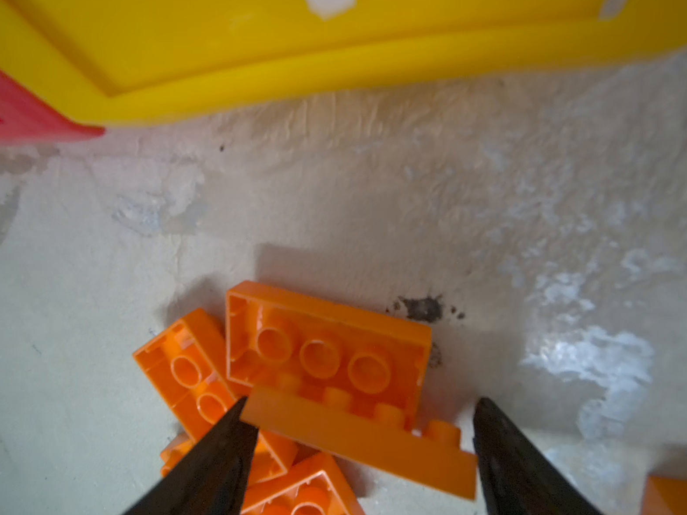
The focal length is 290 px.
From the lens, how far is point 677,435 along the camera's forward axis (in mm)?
79

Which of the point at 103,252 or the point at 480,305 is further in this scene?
the point at 103,252

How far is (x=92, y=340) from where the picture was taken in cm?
14.4

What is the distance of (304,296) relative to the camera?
10.1 centimetres

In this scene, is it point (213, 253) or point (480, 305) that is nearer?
point (480, 305)

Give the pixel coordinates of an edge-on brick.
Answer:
(358,439)

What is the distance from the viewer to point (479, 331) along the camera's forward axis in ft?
0.29

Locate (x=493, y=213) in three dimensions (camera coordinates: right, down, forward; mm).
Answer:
(42, -12, 79)

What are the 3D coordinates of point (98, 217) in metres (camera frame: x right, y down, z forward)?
(-0.095, -0.015, 0.123)

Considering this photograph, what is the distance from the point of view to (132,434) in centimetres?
15.5

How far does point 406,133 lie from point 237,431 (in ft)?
0.30

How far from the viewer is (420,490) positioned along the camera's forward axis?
0.365 ft

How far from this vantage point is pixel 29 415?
0.18 metres

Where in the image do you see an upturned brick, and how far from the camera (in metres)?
[326,352], 0.095 metres

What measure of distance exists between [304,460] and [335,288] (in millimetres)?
63

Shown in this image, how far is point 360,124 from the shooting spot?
8.4 cm

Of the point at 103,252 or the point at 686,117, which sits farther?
the point at 103,252

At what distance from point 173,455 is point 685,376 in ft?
0.57

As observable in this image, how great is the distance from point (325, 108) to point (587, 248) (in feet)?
0.27
